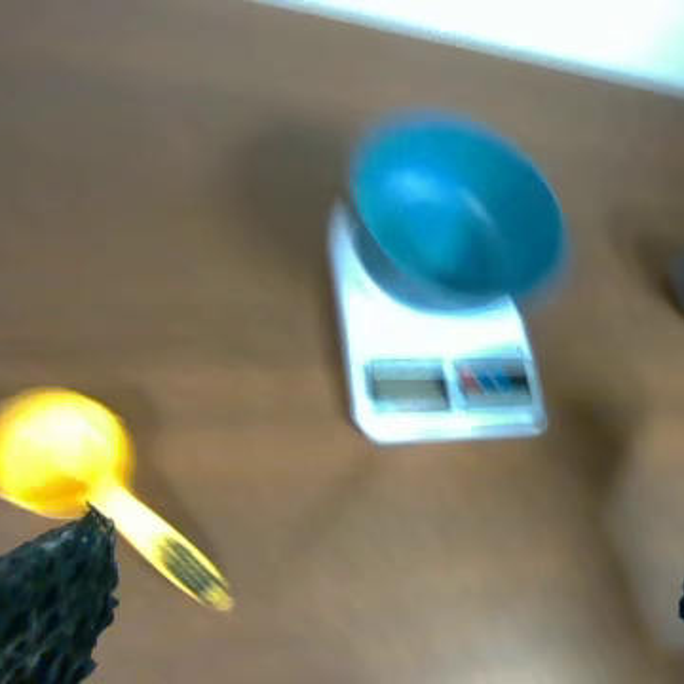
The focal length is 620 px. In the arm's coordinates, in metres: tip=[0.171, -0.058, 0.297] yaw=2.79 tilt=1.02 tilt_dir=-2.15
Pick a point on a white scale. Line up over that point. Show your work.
White scale: at (441, 369)
Where the gripper would land: (218, 657)
Gap right in the image: about 0.133 m
Gap up in the image: about 0.200 m
Image right, in the arm's axes = (cos(yaw), sin(yaw)) = (cos(2.79), sin(2.79)) = (-0.939, 0.344)
Image up, in the arm's axes = (-sin(yaw), cos(yaw)) = (-0.344, -0.939)
Move = gap right * image right + gap up * image up = 0.133 * (-0.939, 0.344) + 0.200 * (-0.344, -0.939) = (-0.194, -0.142) m
Target = tip + move = (0.171, -0.058) + (-0.194, -0.142) = (-0.023, -0.200) m
Length of the move = sqrt((-0.194)^2 + (-0.142)^2) = 0.240 m
Lined up before the move (within 0.02 m)? 0.240 >= 0.02, so no
